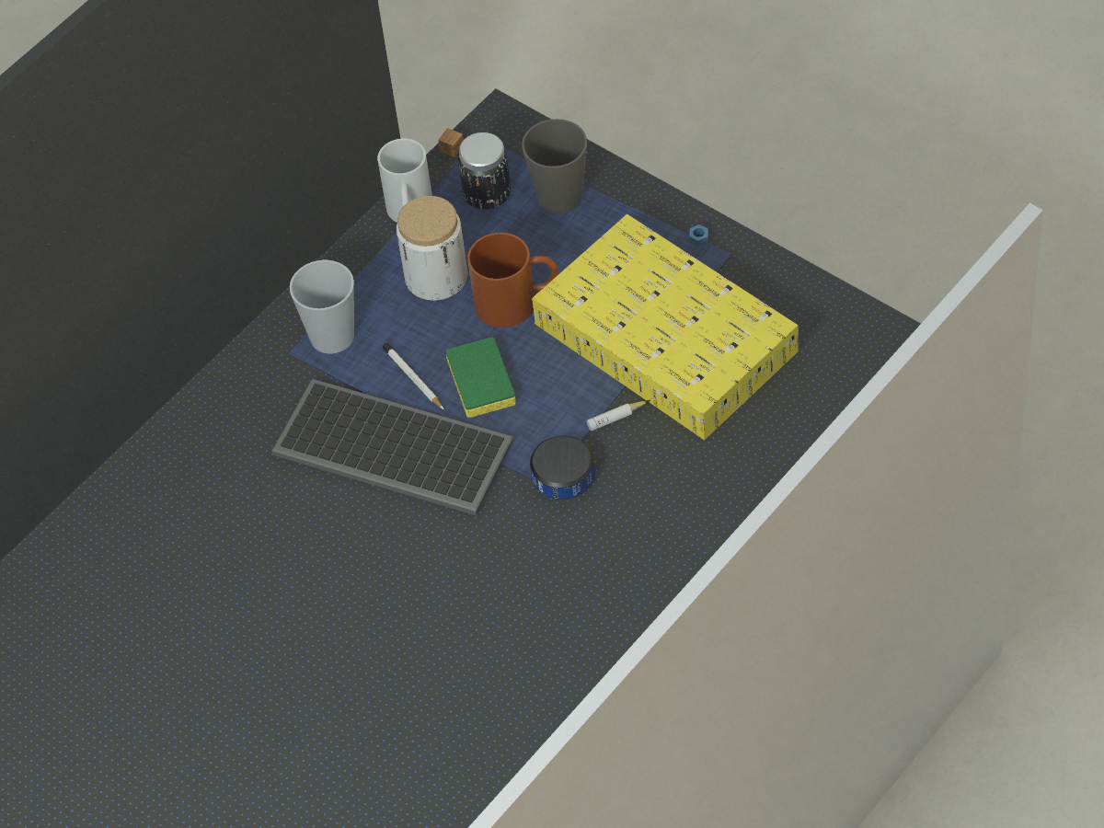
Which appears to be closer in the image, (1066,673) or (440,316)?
(440,316)

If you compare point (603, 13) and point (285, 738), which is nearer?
point (285, 738)

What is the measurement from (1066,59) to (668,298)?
1535mm

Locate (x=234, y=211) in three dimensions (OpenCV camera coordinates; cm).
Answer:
(-47.5, -30.3, 448.3)

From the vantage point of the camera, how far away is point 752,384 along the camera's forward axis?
4.049 m

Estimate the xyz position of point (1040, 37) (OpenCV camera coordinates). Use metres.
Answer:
(0.876, -0.676, 5.387)

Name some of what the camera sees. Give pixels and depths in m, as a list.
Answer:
- pencil [411, 374]: 4.119 m
- cup [326, 304]: 4.174 m

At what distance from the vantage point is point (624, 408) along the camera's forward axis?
159.51 inches

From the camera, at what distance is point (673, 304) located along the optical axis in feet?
13.438

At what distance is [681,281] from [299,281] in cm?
52.4

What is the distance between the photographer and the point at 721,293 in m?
4.103

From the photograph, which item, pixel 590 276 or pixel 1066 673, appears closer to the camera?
pixel 590 276

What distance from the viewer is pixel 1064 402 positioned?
4.901 metres

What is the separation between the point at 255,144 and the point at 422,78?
40.70 inches

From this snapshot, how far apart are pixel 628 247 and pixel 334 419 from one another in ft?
1.563

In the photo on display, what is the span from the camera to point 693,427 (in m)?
4.028

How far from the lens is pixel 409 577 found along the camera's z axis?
393.4 cm

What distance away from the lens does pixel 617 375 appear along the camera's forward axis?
13.417 feet
